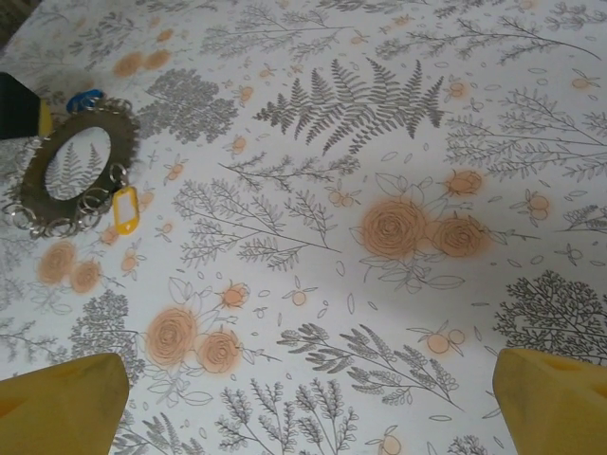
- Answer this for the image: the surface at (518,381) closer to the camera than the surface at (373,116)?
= Yes.
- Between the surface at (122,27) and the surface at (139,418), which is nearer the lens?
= surface at (139,418)
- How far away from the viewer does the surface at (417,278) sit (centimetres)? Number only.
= 23.0
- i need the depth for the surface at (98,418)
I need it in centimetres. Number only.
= 8.1
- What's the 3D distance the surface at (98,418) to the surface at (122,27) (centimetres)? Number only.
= 51.7
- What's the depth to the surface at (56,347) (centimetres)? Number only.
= 28.8
